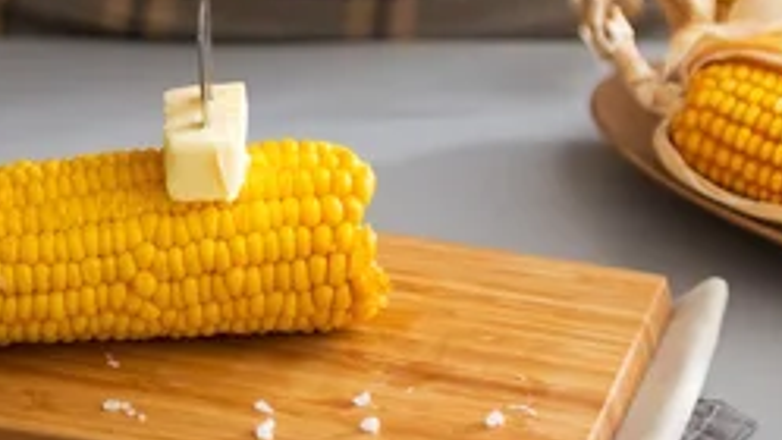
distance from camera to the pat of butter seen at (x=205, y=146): 1.32 m
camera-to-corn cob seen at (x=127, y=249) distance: 1.32 m
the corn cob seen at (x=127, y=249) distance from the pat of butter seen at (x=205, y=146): 0.04 m
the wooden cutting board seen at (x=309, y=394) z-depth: 1.30 m
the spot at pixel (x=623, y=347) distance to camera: 1.33 m
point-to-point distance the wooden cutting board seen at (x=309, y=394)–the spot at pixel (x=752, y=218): 0.21 m
